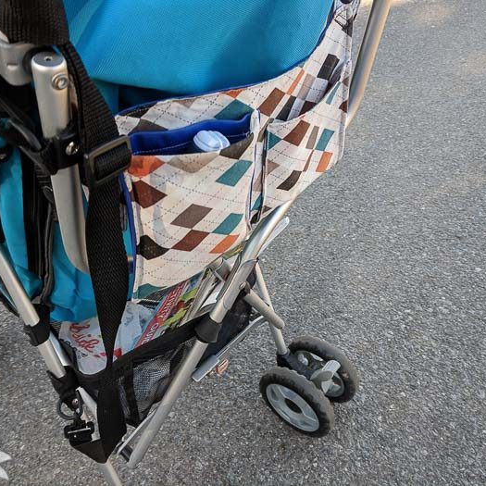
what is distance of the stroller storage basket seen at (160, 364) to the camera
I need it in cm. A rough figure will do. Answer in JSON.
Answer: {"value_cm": 104}
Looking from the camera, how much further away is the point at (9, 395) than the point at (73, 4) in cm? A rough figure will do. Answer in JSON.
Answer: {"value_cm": 63}
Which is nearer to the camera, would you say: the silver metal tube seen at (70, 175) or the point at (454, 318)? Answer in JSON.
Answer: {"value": "silver metal tube seen at (70, 175)"}
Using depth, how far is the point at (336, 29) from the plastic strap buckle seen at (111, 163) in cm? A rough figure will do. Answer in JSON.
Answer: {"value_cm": 34}
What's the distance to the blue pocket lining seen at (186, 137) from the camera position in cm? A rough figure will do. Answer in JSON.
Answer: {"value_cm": 72}
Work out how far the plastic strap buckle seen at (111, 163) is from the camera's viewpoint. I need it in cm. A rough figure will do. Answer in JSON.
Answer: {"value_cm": 64}
